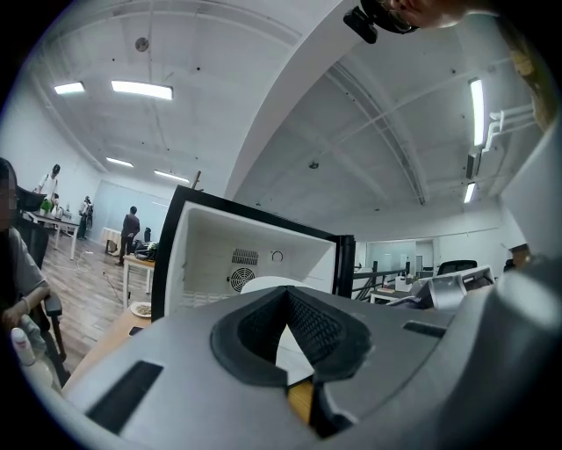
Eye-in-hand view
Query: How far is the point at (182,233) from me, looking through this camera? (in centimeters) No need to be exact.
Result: 18 centimeters
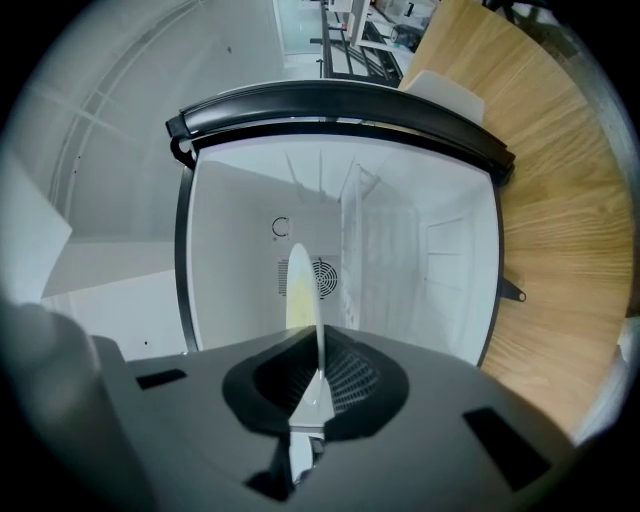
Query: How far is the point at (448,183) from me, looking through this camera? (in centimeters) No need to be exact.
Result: 18 centimeters
